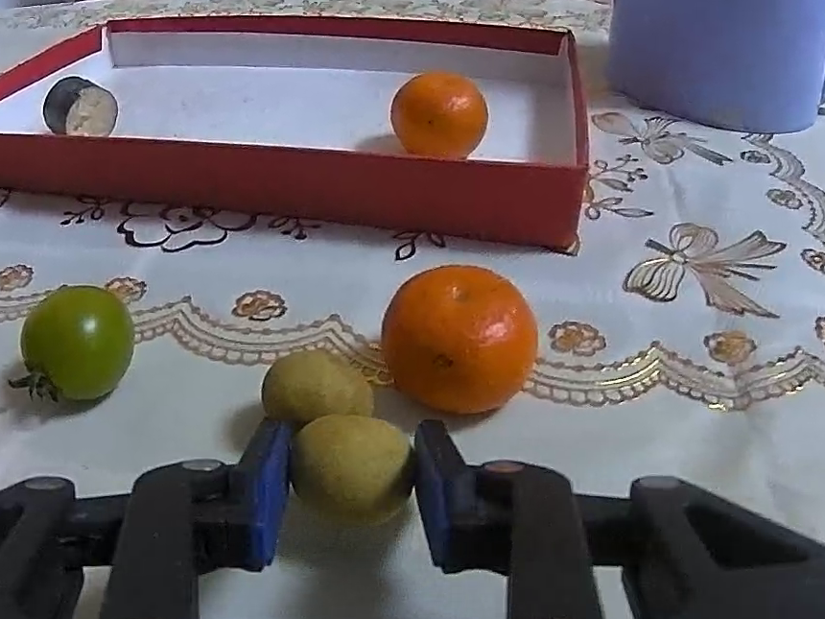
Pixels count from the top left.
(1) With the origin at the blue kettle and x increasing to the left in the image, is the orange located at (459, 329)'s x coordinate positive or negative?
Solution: Positive.
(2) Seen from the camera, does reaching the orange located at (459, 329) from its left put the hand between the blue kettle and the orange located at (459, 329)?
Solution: No.
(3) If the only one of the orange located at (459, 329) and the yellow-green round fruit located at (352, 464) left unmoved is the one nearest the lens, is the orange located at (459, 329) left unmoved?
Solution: No.
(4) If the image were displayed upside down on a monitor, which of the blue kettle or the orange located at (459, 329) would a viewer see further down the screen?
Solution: The blue kettle.
